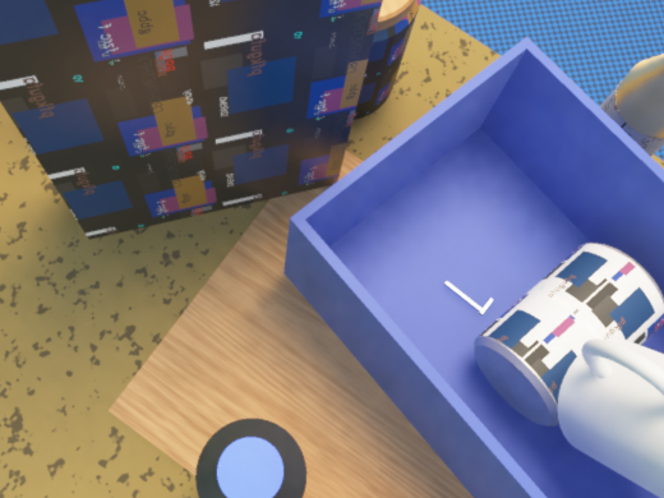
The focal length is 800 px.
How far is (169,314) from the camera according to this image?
56.8cm

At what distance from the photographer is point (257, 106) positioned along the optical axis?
0.450 meters

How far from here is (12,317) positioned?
55.7 centimetres

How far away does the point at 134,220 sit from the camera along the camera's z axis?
565mm

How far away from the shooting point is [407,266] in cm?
59.0

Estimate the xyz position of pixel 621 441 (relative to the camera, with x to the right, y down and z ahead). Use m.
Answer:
(0.160, 0.106, 0.455)

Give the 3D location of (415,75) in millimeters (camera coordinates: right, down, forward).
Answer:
(67, -140, 643)

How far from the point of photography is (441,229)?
1.971 feet

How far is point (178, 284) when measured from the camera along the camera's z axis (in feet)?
1.886

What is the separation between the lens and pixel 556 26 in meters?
1.609

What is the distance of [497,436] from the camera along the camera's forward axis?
1.834 feet

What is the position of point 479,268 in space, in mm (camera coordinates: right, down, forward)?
(108, 14, 594)
